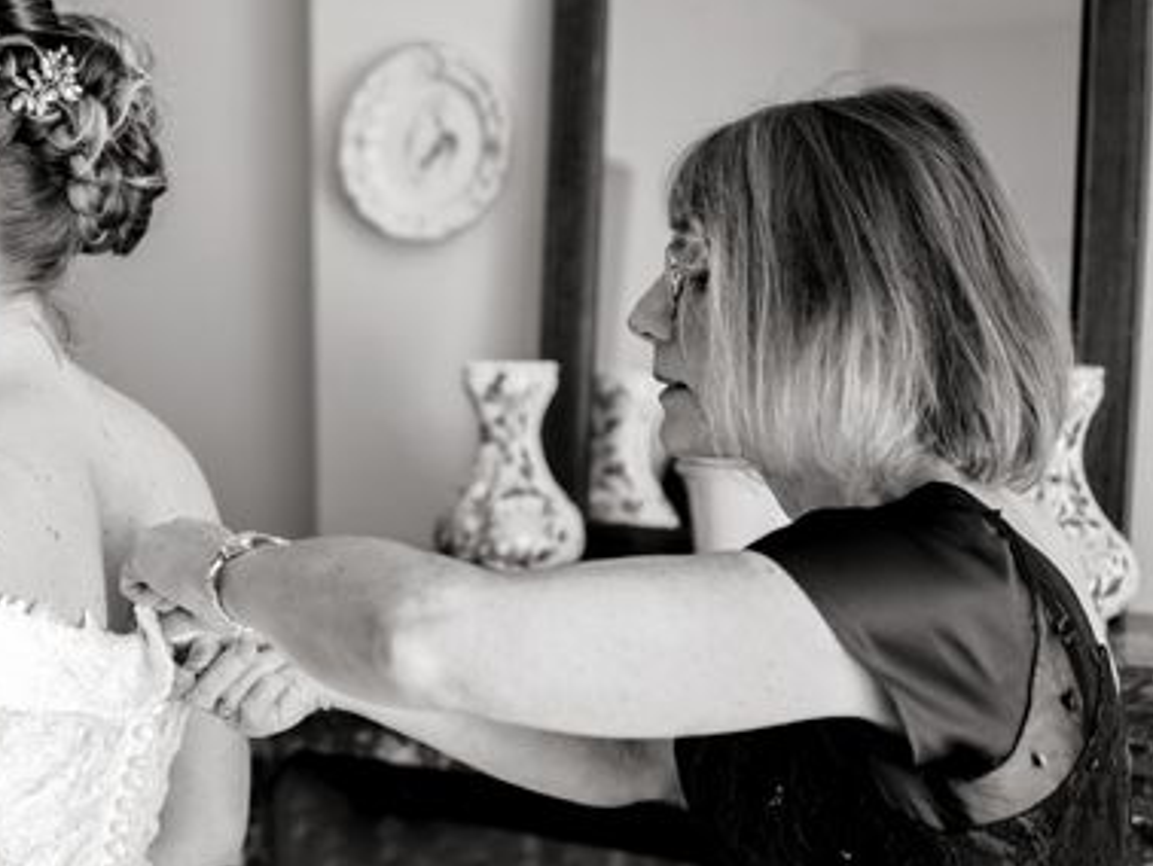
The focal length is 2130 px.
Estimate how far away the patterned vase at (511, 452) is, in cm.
265.2
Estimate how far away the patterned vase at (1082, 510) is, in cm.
228.9
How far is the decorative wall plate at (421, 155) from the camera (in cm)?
294.5
